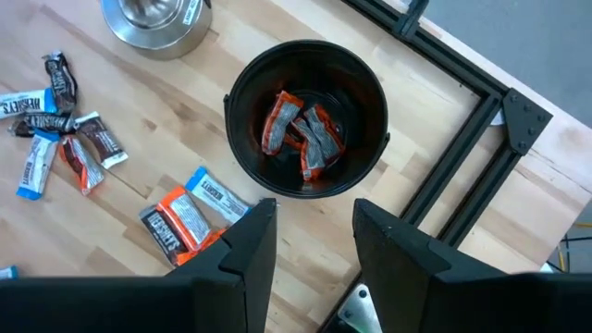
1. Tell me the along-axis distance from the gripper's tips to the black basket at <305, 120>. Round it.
The black basket at <305, 120>: 28 cm.
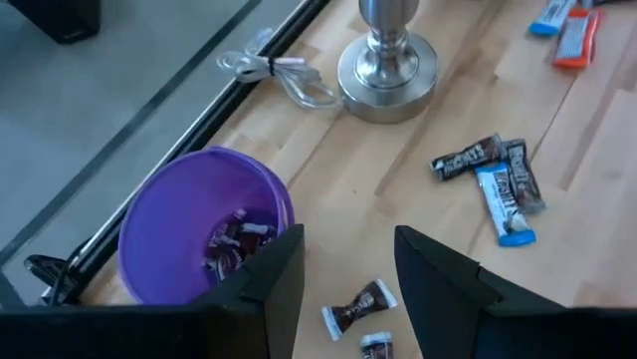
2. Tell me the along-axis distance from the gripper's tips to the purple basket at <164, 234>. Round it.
The purple basket at <164, 234>: 19 cm.
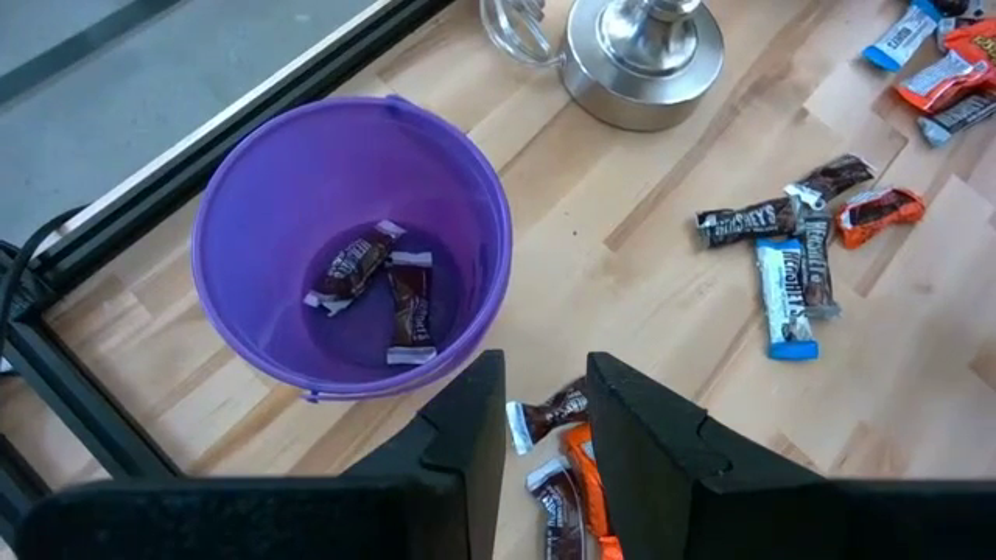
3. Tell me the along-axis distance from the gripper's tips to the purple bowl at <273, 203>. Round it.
The purple bowl at <273, 203>: 18 cm.
